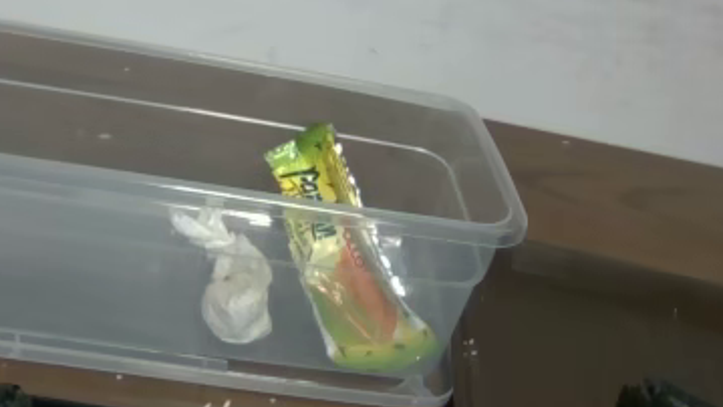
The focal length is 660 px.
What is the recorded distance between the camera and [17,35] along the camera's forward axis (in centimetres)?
33.5

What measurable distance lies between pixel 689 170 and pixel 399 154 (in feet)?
1.242

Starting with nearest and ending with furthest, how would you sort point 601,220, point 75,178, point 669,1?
point 75,178
point 601,220
point 669,1

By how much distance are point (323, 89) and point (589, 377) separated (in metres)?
0.210

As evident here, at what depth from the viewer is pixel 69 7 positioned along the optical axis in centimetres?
57.3

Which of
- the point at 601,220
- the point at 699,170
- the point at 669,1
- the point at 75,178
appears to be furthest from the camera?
the point at 699,170

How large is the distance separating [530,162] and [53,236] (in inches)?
16.11

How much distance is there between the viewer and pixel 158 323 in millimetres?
290

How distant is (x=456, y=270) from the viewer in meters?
0.278

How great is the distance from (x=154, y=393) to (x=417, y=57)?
40.6 centimetres

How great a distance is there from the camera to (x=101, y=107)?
35.9 cm

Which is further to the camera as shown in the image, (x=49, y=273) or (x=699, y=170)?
(x=699, y=170)

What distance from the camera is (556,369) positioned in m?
0.355

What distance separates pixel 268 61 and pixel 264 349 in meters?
0.360

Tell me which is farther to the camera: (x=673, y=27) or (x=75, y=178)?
(x=673, y=27)

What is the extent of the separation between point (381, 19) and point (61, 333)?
0.396 meters

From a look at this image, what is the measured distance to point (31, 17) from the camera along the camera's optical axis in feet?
1.895

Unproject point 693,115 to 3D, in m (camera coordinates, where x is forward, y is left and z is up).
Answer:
(0.626, -0.309, 0.082)

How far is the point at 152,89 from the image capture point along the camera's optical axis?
0.355 meters

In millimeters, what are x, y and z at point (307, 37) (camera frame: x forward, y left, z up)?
(587, 50, 150)

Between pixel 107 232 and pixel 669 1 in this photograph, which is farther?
pixel 669 1

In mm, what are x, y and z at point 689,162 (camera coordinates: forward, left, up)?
(642, -313, 40)

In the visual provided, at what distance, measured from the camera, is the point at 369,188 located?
388mm
